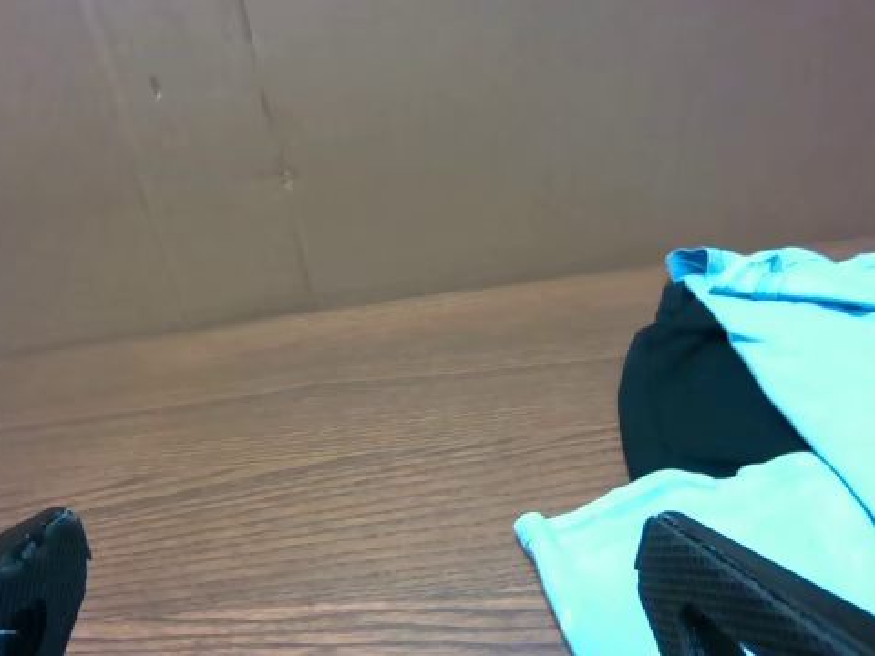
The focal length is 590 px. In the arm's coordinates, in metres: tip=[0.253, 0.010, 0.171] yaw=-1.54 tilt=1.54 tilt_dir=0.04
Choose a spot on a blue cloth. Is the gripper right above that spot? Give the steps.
Blue cloth: pixel (786, 509)
Spot straight below the gripper: below the image
Error right in the image ≈ 0.186 m
Error up in the image ≈ 0.154 m
Image right, in the arm's axes = (cos(yaw), sin(yaw)) = (cos(-1.54), sin(-1.54)) = (0.031, -1.000)
Image up, in the arm's axes = (-sin(yaw), cos(yaw)) = (1.000, 0.031)
Move = error right × image right + error up × image up = 0.186 × (0.031, -1.000) + 0.154 × (1.000, 0.031) = (0.160, -0.181) m
Target = tip + move = (0.253, 0.010) + (0.160, -0.181) = (0.413, -0.171) m
Length of the move = √(0.160² + (-0.181)²) = 0.242 m
Lined up (within 0.02 m)? 0.242 ≥ 0.02, so no
